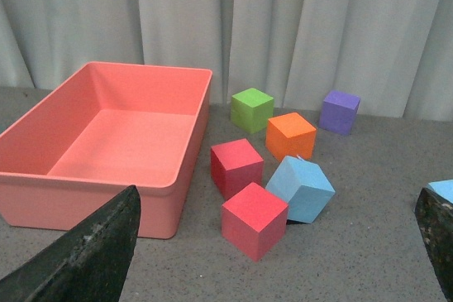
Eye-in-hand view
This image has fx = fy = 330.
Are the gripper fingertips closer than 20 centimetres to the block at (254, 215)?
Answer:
Nope
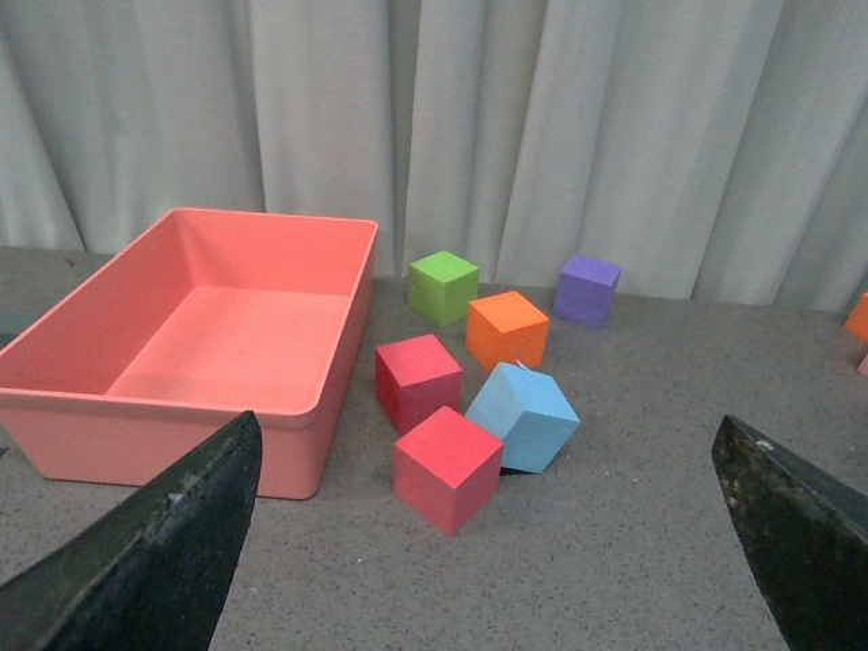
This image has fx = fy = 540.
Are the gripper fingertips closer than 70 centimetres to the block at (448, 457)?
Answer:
Yep
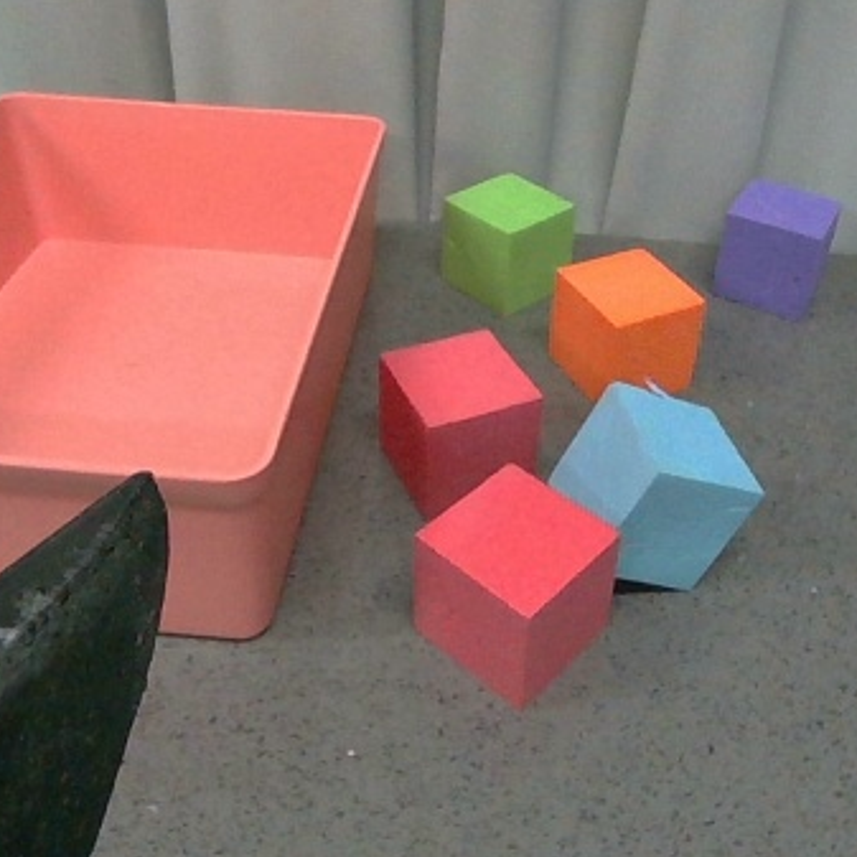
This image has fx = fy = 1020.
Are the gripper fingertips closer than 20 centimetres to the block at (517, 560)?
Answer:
Nope
